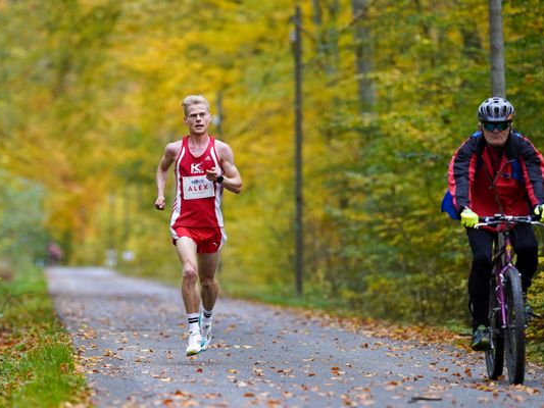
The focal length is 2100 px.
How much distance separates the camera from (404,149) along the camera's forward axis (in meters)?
30.9

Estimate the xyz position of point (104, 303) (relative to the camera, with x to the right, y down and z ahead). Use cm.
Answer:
(-330, 196, 4143)

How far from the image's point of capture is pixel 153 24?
5693cm

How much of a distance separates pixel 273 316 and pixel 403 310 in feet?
7.04

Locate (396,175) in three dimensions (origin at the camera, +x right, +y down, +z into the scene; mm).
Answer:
(1963, -442, 33097)

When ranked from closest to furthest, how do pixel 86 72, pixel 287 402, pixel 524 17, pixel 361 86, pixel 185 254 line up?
pixel 287 402, pixel 185 254, pixel 524 17, pixel 361 86, pixel 86 72

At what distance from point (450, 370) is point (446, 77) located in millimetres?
12715

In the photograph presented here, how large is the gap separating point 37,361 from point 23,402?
454 centimetres

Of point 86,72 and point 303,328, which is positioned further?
point 86,72

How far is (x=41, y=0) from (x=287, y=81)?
21.9 ft

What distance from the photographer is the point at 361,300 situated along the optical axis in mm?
38003

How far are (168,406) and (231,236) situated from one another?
4564cm

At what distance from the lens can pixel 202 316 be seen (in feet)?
64.3

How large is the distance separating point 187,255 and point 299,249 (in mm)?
28899

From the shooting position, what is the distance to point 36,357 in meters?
19.1

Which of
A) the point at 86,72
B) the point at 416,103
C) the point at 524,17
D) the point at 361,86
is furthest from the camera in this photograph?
the point at 86,72

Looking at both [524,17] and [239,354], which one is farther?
[524,17]

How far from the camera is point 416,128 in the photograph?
30.6 metres

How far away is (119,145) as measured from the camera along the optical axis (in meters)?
76.7

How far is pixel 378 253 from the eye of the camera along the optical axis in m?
33.8

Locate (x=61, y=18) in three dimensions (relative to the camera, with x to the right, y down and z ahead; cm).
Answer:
(-528, -465, 5271)

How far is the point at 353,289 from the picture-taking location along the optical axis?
40.0 meters
